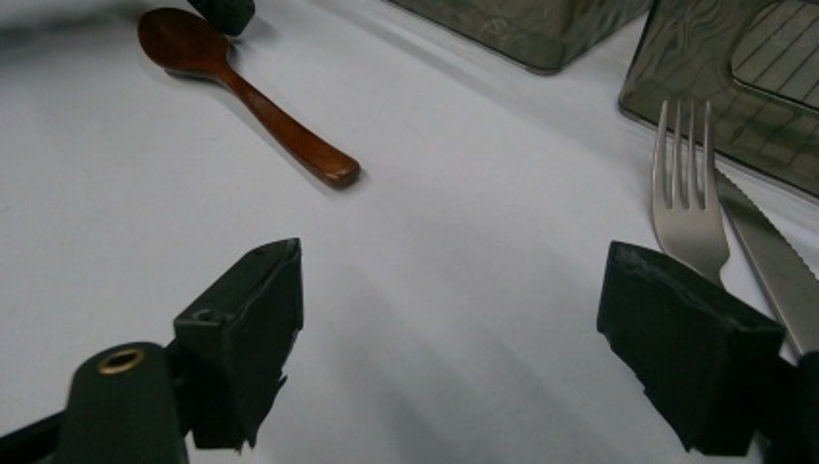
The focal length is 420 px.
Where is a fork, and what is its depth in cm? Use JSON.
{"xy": [690, 231], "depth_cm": 14.9}
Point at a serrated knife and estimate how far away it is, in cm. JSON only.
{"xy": [787, 277], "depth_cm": 13.4}
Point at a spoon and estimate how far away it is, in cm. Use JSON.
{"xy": [182, 43], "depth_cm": 23.3}
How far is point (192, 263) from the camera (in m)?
0.156
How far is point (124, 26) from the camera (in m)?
0.280
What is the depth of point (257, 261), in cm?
8.2
